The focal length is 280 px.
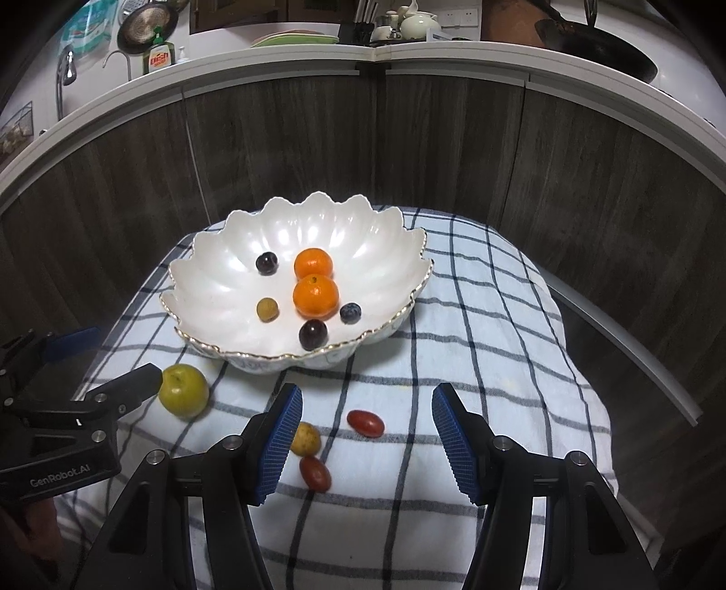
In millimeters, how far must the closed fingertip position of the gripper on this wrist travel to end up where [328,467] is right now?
98

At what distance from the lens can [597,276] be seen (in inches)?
13.54

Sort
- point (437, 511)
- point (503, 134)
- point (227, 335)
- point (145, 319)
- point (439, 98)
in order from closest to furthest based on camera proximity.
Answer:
point (437, 511) < point (227, 335) < point (145, 319) < point (503, 134) < point (439, 98)

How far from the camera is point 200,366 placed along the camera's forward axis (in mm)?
245

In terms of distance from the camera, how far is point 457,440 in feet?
0.260

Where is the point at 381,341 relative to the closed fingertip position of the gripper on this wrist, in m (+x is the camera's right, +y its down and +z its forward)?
(0.014, -0.010, 0.142)

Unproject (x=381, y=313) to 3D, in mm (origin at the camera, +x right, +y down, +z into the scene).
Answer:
(15, 0, 271)

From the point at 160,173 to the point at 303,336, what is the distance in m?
0.457

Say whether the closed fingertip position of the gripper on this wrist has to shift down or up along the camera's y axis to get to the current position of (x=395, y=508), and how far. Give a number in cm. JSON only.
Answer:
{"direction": "down", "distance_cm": 9.8}

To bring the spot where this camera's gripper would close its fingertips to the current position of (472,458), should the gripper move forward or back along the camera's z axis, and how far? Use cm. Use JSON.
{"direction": "back", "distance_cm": 6.3}

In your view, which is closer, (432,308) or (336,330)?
(336,330)

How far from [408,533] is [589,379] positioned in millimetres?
496

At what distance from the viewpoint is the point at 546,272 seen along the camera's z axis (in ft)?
1.418

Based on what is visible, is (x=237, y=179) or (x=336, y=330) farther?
(x=237, y=179)

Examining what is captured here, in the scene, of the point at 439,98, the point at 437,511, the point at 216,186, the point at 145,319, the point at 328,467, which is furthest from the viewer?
the point at 216,186

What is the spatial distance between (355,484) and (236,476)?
13.8 centimetres

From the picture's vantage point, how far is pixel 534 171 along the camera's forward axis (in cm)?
35.9

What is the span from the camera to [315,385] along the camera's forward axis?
23.7 centimetres

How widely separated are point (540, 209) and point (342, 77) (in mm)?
507

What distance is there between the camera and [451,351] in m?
0.257

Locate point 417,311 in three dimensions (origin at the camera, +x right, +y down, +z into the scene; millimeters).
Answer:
(55, -3, 299)

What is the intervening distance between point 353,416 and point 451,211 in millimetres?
499

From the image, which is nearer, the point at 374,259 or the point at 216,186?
the point at 374,259

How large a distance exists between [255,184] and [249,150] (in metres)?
0.078

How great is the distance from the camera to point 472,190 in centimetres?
48.5

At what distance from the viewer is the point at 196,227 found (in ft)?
1.611

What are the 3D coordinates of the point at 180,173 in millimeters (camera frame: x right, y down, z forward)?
(-357, -270, 402)
